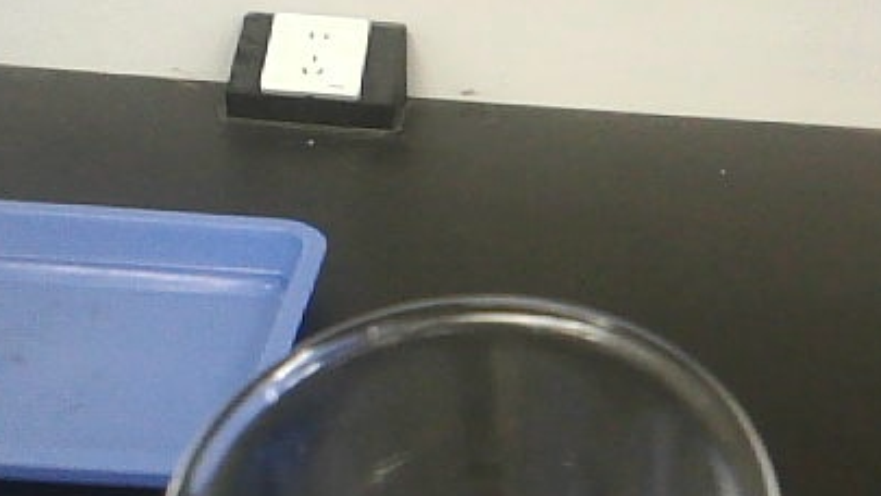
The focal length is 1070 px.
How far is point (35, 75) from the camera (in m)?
1.00
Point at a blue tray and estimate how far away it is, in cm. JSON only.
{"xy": [35, 340], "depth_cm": 62.5}
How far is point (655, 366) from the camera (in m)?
0.12
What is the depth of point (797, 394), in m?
0.63
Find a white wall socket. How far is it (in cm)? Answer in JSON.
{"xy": [314, 55], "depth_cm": 95.0}
